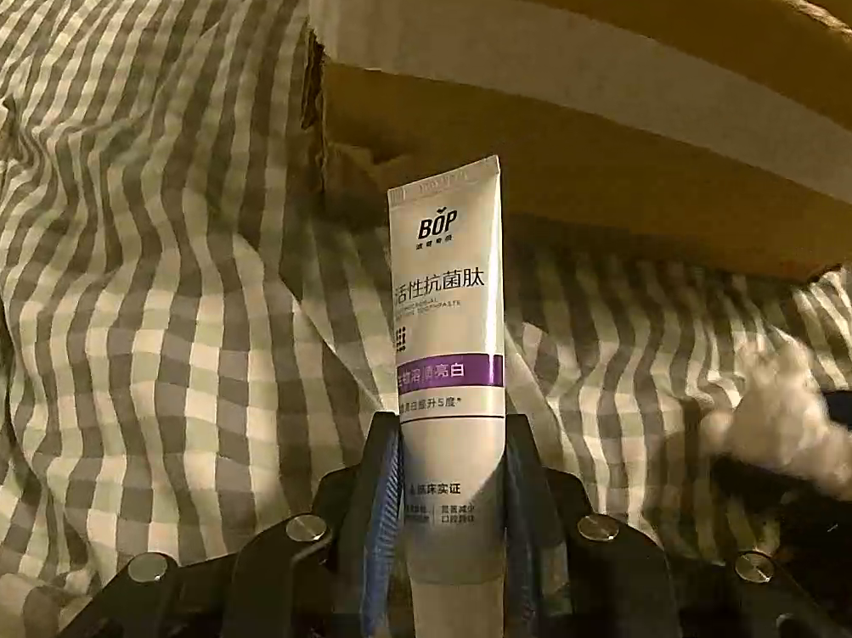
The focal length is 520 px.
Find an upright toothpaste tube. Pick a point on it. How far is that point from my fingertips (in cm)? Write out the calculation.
Where the fingertips would meet: at (458, 425), depth ≈ 13.1 cm
Upright toothpaste tube: at (448, 312), depth ≈ 10.7 cm
Ahead = object depth − fingertip depth = 10.7 − 13.1 = -2.4 cm
Right of the fingertips ≈ -0.2 cm
Down from the fingertips ≈ -3.0 cm
Distance = √(ahead² + right² + down²) = √((-2.4)² + (-0.2)² + (-3.0)²) = 3.8 cm
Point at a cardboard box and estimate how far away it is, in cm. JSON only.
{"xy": [595, 75], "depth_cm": 11.6}
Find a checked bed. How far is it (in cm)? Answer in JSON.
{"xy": [43, 244], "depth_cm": 15.4}
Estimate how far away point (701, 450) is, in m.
0.163
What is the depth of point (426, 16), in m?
0.103
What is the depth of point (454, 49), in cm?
11.1
